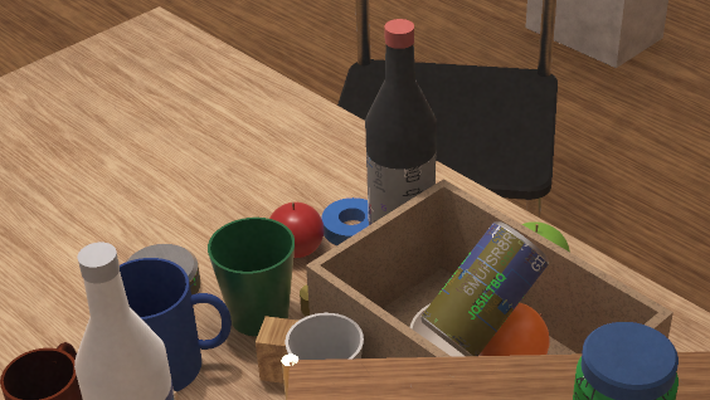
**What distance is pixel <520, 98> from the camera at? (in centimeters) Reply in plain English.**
Close to 239 cm.

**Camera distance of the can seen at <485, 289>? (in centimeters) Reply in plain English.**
I'd estimate 109 cm.

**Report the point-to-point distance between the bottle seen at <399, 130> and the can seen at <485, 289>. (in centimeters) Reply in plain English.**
Best guess: 22 cm.

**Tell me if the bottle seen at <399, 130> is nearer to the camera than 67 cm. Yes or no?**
No

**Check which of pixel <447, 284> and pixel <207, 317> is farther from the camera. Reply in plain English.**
Pixel <207, 317> lies farther out.

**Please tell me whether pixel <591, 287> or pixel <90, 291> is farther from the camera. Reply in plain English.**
Pixel <591, 287> is further away.

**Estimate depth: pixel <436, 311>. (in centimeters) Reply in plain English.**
Maybe 110 cm.

